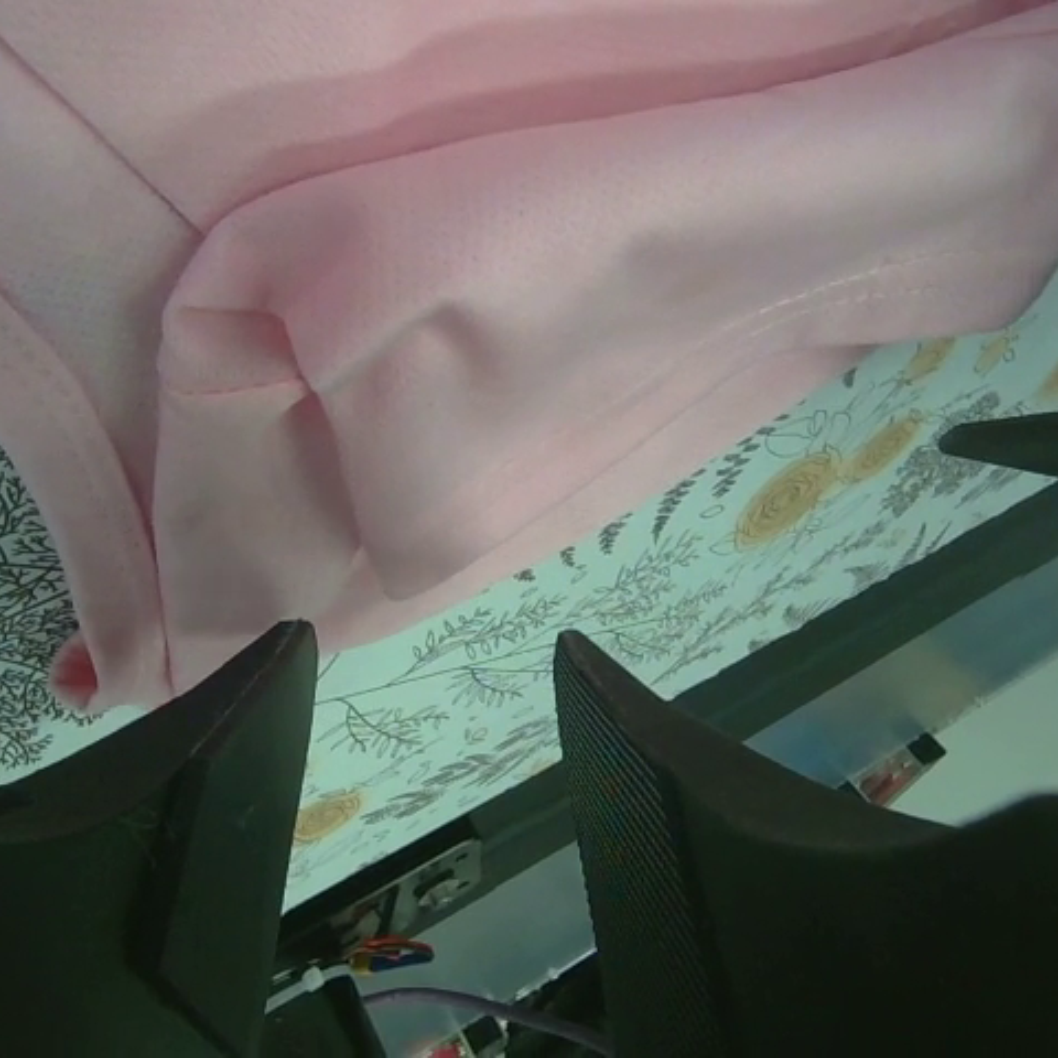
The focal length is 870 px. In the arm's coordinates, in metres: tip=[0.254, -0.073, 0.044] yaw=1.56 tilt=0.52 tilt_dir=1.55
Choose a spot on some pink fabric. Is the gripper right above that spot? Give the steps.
Pink fabric: pixel (331, 307)
Where the gripper would land: (394, 593)
Gap right in the picture ~ -0.009 m
Gap up in the picture ~ 0.067 m
Picture right, in the arm's axes = (cos(yaw), sin(yaw)) = (cos(1.56), sin(1.56)) = (0.011, 1.000)
Picture up, in the arm's axes = (-sin(yaw), cos(yaw)) = (-1.000, 0.011)
Move = gap right * picture right + gap up * picture up = -0.009 * (0.011, 1.000) + 0.067 * (-1.000, 0.011) = (-0.067, -0.008) m
Target = tip + move = (0.254, -0.073) + (-0.067, -0.008) = (0.187, -0.081) m
Length of the move = sqrt((-0.067)**2 + (-0.008)**2) = 0.067 m
Lined up (within 0.02 m)? 0.067 >= 0.02, so no
